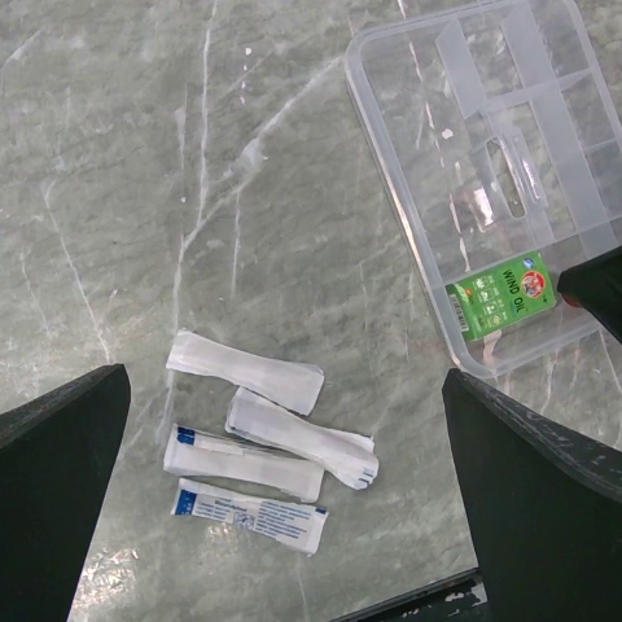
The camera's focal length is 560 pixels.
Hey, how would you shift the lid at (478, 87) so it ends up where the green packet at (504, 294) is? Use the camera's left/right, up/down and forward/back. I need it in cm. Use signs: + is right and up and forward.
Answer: +0.5, -13.1, -3.0
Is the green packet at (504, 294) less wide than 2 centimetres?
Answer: nope
